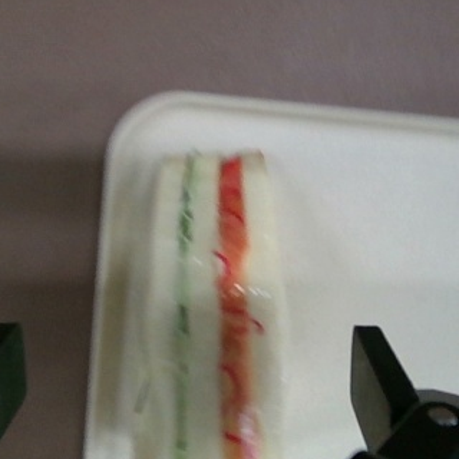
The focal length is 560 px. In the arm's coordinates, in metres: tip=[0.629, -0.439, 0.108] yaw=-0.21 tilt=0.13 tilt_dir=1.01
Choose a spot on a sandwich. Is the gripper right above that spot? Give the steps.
Sandwich: at (207, 320)
Spot straight below the gripper: (195, 288)
Gap right in the image ≈ 0.004 m
Gap up in the image ≈ -0.009 m
Image right, in the arm's axes = (cos(yaw), sin(yaw)) = (cos(-0.21), sin(-0.21)) = (0.978, -0.208)
Image up, in the arm's axes = (-sin(yaw), cos(yaw)) = (0.208, 0.978)
Move = gap right × image right + gap up × image up = 0.004 × (0.978, -0.208) + (-0.009) × (0.208, 0.978) = (0.002, -0.010) m
Goal = tip + move = (0.629, -0.439) + (0.002, -0.010) = (0.631, -0.449) m
Length of the move = √(0.002² + (-0.010)²) = 0.010 m
Lined up (within 0.02 m)? 0.010 < 0.02, so yes
